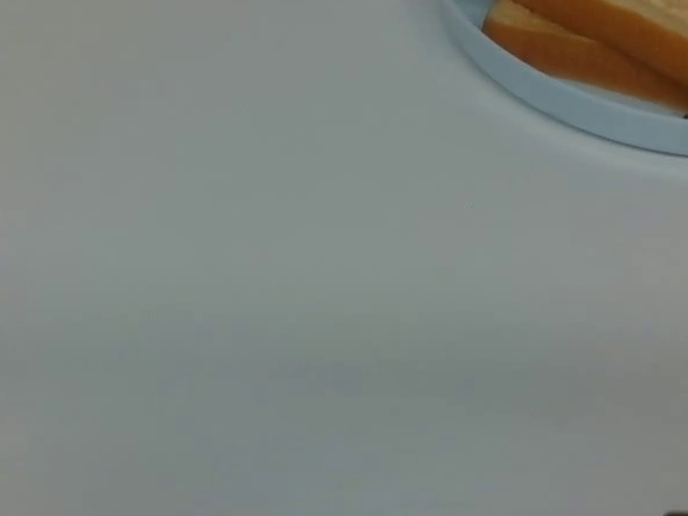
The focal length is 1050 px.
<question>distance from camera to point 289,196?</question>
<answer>32.4 cm</answer>
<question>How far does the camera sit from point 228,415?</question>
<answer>26.2 cm</answer>
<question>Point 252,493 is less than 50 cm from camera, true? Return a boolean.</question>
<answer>true</answer>
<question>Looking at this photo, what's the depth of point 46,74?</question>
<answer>35.6 cm</answer>
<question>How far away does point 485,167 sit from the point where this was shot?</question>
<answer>34.3 cm</answer>
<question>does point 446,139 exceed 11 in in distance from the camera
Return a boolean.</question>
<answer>true</answer>
